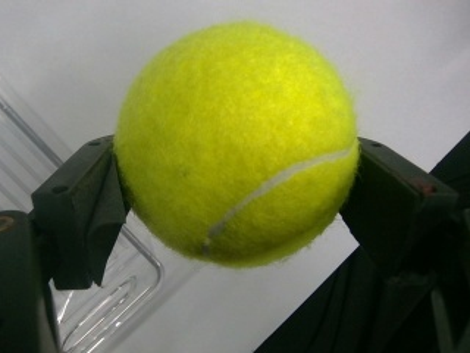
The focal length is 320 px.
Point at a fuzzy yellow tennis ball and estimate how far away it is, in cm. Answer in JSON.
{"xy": [235, 141], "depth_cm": 5.8}
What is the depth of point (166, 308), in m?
0.239
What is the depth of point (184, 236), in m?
0.069
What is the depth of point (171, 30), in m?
0.228
